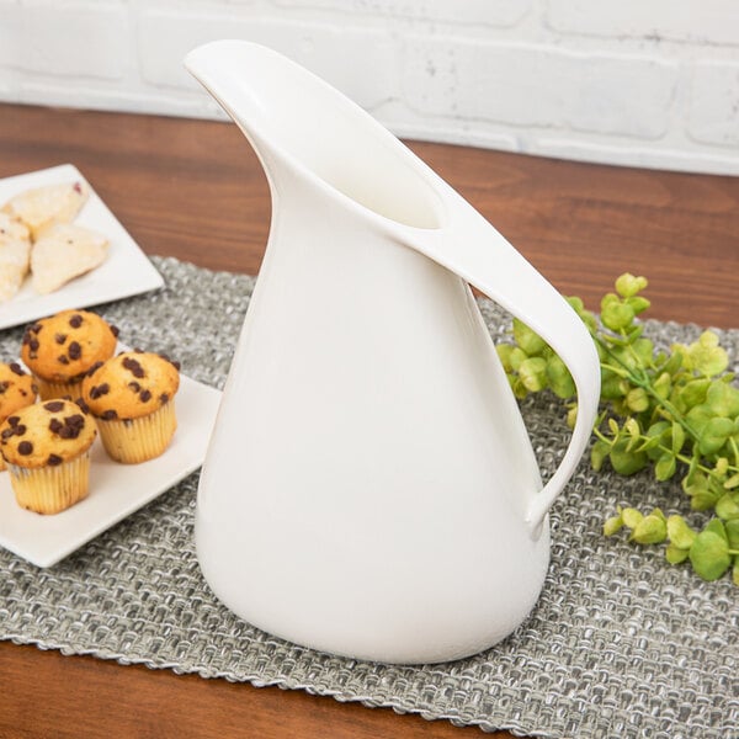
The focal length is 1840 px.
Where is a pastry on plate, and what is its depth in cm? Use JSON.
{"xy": [133, 404], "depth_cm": 82.0}
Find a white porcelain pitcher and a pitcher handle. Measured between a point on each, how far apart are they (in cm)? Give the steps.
White porcelain pitcher: at (372, 395), depth ≈ 68.6 cm
Pitcher handle: at (532, 309), depth ≈ 66.1 cm
Gap in the image plane ≈ 6.5 cm
Depth gap = 68.6 − 66.1 = 2.5 cm
Distance = √(gap in the image plane² + depth gap²) = √(6.5² + 2.5²) = 7.0 cm
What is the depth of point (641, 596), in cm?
77.5
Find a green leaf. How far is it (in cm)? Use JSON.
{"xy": [710, 556], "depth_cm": 77.7}
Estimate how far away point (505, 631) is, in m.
0.74
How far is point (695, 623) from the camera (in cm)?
76.3
